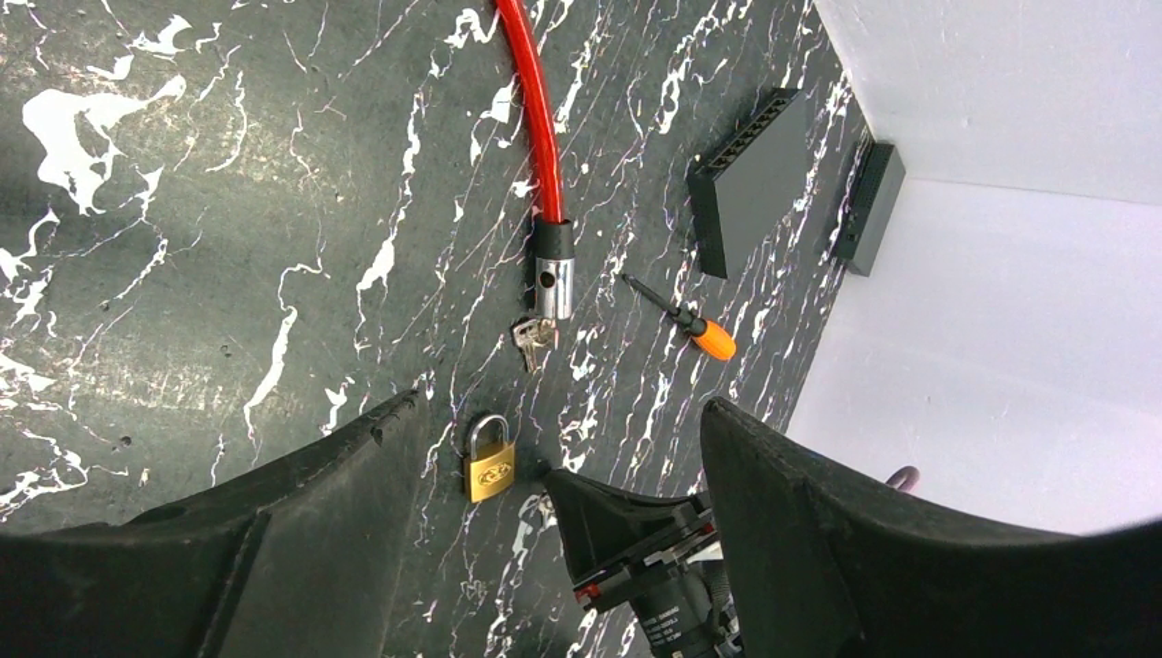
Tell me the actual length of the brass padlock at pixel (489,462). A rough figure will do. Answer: 5 centimeters
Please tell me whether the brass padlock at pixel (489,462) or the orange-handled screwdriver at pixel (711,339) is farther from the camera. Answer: the orange-handled screwdriver
